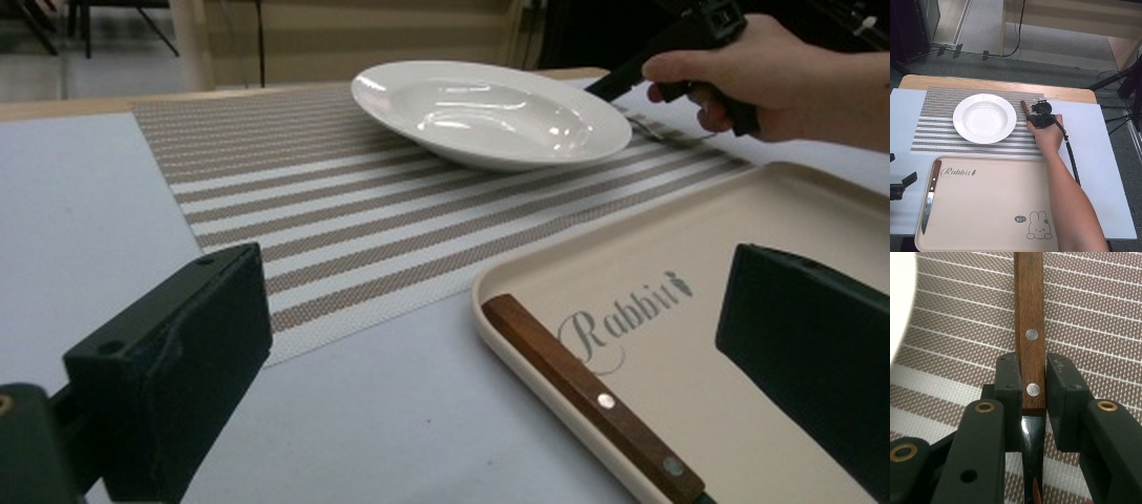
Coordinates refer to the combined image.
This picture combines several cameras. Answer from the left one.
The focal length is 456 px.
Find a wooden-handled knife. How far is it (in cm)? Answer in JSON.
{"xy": [589, 394], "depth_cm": 16.0}
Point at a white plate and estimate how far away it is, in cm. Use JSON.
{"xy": [494, 106], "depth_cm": 41.2}
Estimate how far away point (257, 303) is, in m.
0.087
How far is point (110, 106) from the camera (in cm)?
33.6
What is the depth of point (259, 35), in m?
1.353
